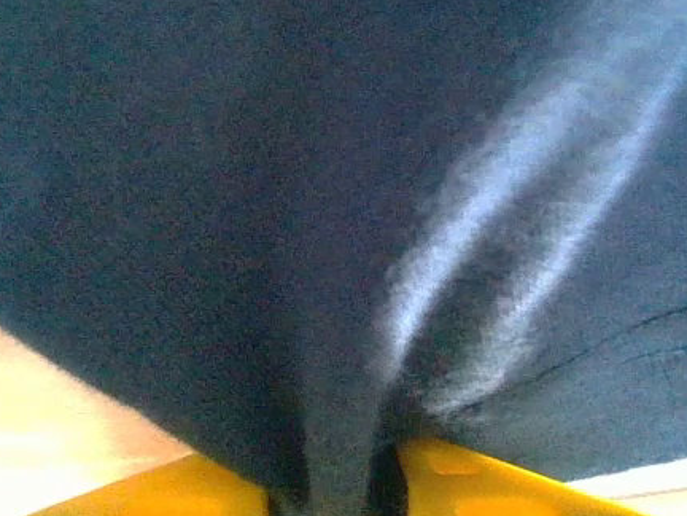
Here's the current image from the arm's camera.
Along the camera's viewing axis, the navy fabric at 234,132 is 6.6 centimeters out.
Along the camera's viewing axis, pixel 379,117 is 6.6 centimeters out.
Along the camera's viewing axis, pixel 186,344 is 7.6 centimeters out.
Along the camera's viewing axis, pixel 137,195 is 6.7 centimeters out.
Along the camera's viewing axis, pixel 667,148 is 7.4 centimeters out.
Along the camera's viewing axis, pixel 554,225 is 7.6 centimeters out.
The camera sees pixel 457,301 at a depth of 7.9 centimeters.
